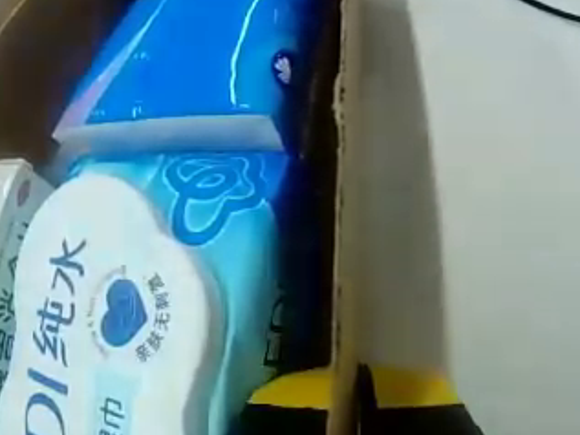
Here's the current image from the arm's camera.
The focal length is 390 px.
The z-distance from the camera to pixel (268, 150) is 10.9 centimeters.
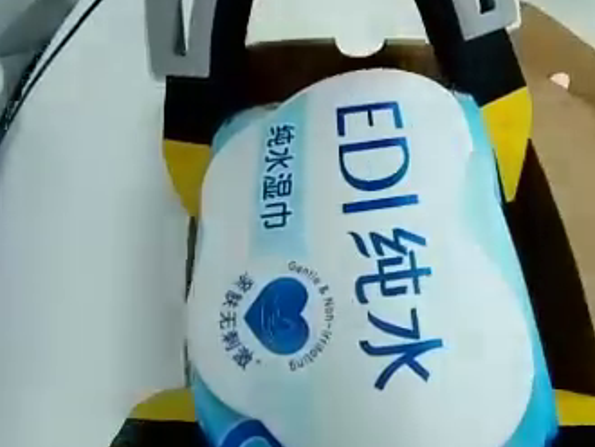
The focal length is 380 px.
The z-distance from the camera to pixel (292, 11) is 36.0 centimeters.
